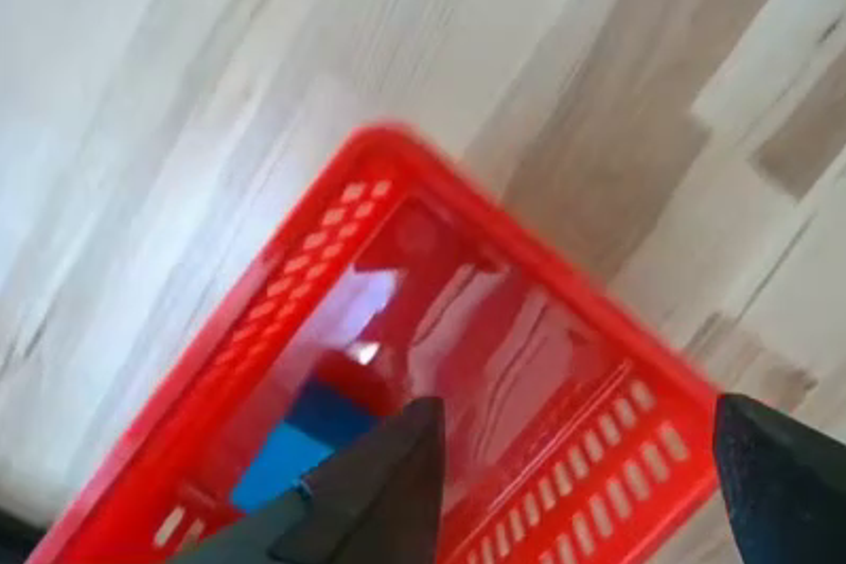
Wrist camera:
If the blue block at pixel [293, 456] were pushed a little toward the right edge of the frame, would it get farther from the centre? Answer in JSON.
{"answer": "no"}
In which direction, right or left, would the blue block at pixel [293, 456] travel across the frame if it were taken away from the middle? Answer in JSON.
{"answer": "left"}
